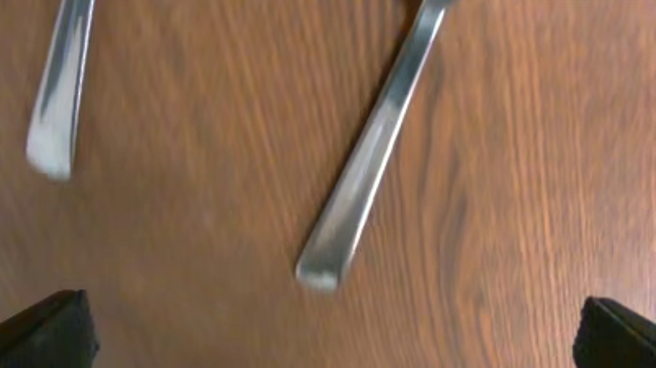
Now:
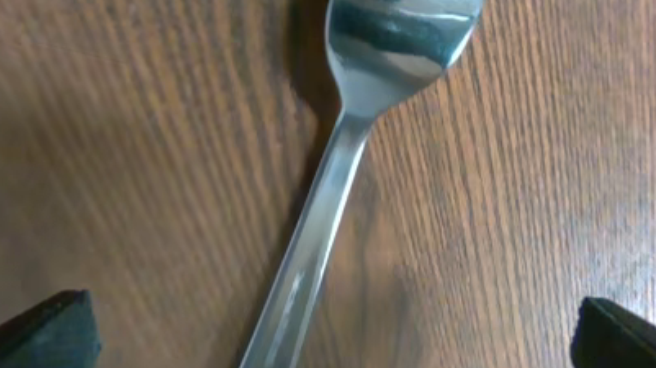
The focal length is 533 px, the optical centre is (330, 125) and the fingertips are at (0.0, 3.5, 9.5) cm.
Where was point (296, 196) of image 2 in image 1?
[385, 67]
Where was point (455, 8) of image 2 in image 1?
out of view
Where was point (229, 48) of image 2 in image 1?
out of view
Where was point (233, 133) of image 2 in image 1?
[348, 16]
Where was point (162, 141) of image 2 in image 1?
[299, 20]
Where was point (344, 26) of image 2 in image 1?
out of view
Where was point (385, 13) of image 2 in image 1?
out of view
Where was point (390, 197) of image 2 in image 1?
[453, 74]
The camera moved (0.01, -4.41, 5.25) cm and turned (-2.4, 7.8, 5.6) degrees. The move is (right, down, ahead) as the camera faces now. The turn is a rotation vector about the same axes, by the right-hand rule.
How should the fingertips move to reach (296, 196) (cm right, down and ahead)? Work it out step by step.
Match in image 1: (385, 67)
Lens distortion: small
With the camera's turn undone = (385, 67) rotated by (2.4, -7.8, -5.6) degrees = (305, 43)
Shift in y = 43 − 196 = -153 px
Pixels from centre = 43 − 125 = -82 px
Depth = (focal length × move down − pixels from centre × move ahead) / shift = (533 × (-4.41) − (-82) × 5.25) / (-153) = (-2350.53 − (-430.5)) / (-153) = -1920.03 / (-153) = 12.5 cm
Right of the camera = (x − centre x) × depth / focal length = (296 − 330) × 12.5 / 533 = -0.8 cm
Down from the camera = (y − centre y) × depth / focal length = (196 − 125) × 12.5 / 533 = 1.7 cm
From the fingertips = (right, down, depth) − fingertips = (-0.8, 1.7, 12.5) − (0.0, 3.5, 9.5) = (-0.8, -1.8, 3.0) cm
Between the fingers? no
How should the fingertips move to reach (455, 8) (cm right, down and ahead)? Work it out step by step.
Match in image 1: out of view, so can't triangulate
Depth ≈ 9.4 cm
Right of the camera = (x − centre x) × depth / focal length = (455 − 330) × 9.4 / 533 = 2.2 cm
Down from the camera = (y − centre y) × depth / focal length = (8 − 125) × 9.4 / 533 = -2.1 cm
From the fingertips = (right, down, depth) − fingertips = (2.2, -2.1, 9.4) − (0.0, 3.5, 9.5) = (2.2, -5.6, -0.1) cm
Between the fingers? no
